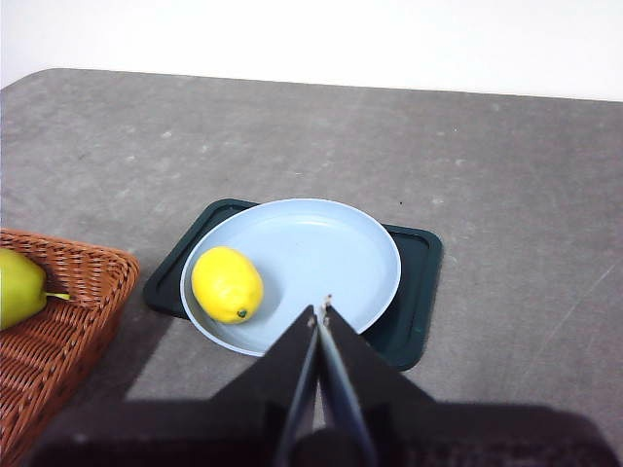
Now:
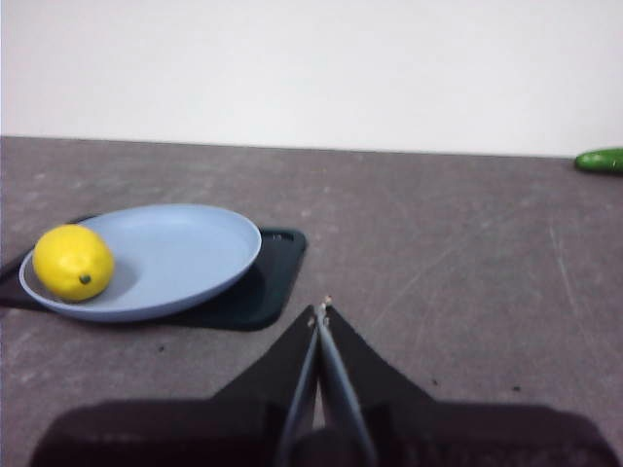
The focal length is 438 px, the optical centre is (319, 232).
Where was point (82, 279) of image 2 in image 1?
[240, 314]
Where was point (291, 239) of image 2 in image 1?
[426, 246]
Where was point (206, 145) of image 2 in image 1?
[321, 86]
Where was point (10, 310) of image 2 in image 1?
[173, 320]
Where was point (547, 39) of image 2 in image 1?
out of view
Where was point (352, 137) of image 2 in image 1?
[488, 79]
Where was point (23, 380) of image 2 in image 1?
hidden
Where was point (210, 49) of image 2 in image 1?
out of view
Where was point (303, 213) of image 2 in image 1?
[434, 201]
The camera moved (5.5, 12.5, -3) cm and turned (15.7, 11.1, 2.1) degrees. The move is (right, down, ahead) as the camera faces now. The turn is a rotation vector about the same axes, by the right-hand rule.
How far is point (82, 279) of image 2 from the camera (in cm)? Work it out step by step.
Match in image 1: (240, 314)
Lens distortion: small
Corrected for the turn = (240, 314) rotated by (-15.7, -11.1, -2.1) degrees = (140, 464)
Shift in y = 464 - 279 = 185 px
Pixels from centre = 464 - 232 = 232 px
Depth = (focal length · move down - pixels from centre · move ahead) / shift = (438 · 12.5 - 232 · (-3)) / 185 = (5475 - (-696)) / 185 = 6171 / 185 = 33.4 cm
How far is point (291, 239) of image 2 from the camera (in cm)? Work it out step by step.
Match in image 1: (426, 246)
Lens distortion: small
Corrected for the turn = (426, 246) rotated by (-15.7, -11.1, -2.1) degrees = (344, 366)
Shift in y = 366 - 239 = 127 px
Pixels from centre = 366 - 232 = 134 px
Depth = (focal length · move down - pixels from centre · move ahead) / shift = (438 · 12.5 - 134 · (-3)) / 127 = (5475 - (-402)) / 127 = 5877 / 127 = 46.3 cm
